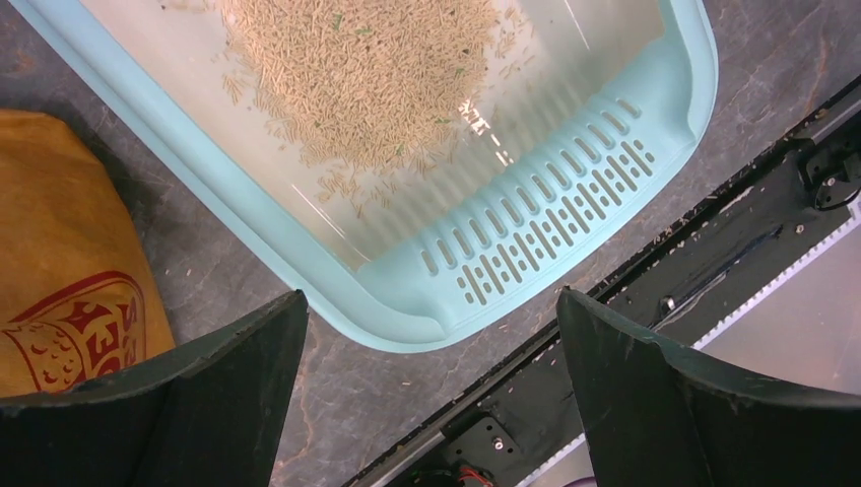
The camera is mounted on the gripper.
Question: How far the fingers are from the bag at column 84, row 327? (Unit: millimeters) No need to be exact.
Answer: 200 millimeters, roughly.

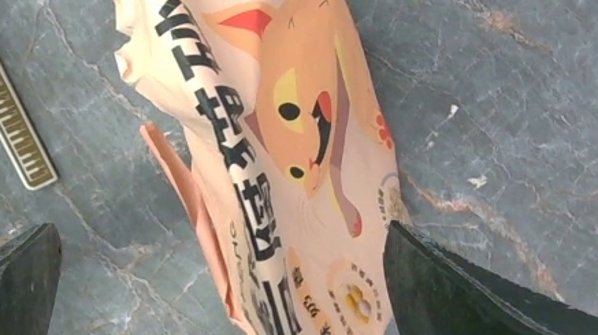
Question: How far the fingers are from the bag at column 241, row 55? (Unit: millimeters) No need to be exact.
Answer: 85 millimeters, roughly.

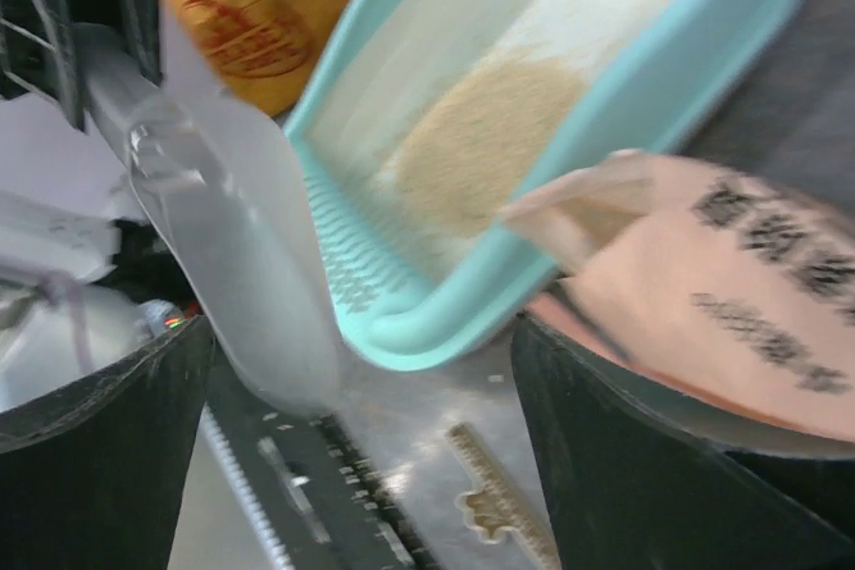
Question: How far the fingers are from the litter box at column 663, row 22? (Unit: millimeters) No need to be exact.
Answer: 335 millimeters, roughly.

